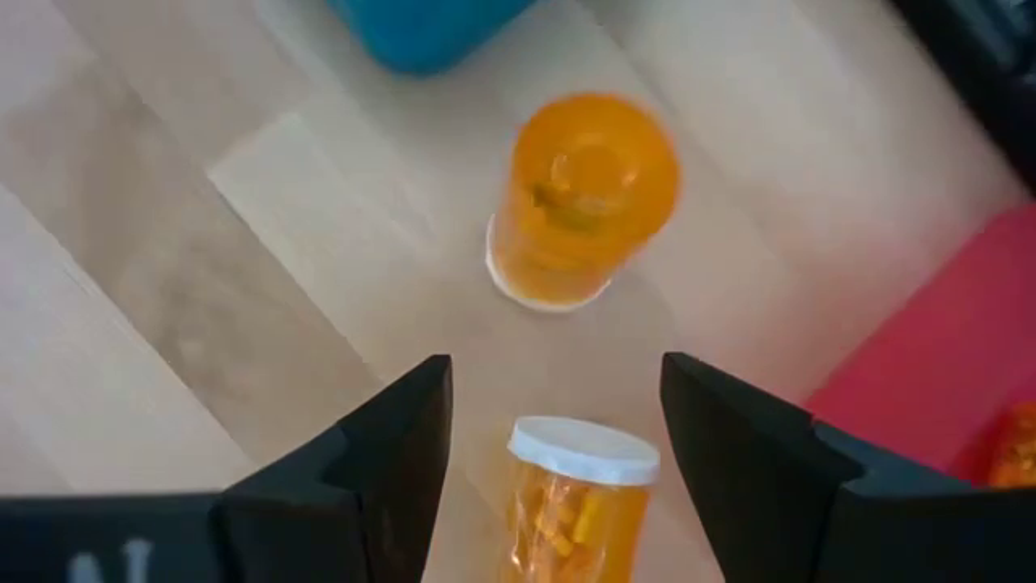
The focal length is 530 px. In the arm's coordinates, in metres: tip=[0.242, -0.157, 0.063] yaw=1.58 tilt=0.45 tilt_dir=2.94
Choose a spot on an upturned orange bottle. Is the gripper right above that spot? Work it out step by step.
Upturned orange bottle: at (578, 198)
Where the gripper would land: (525, 360)
Error right in the picture ≈ 0.003 m
Error up in the picture ≈ 0.040 m
Picture right, in the arm's axes = (cos(yaw), sin(yaw)) = (cos(1.58), sin(1.58)) = (-0.009, 1.000)
Picture up, in the arm's axes = (-sin(yaw), cos(yaw)) = (-1.000, -0.009)
Move = error right × picture right + error up × picture up = 0.003 × (-0.009, 1.000) + 0.040 × (-1.000, -0.009) = (-0.040, 0.003) m
New position = tip + move = (0.242, -0.157) + (-0.040, 0.003) = (0.202, -0.154) m
Length of the move = √((-0.040)² + 0.003²) = 0.040 m
Lined up (within 0.02 m)? 0.040 ≥ 0.02, so no
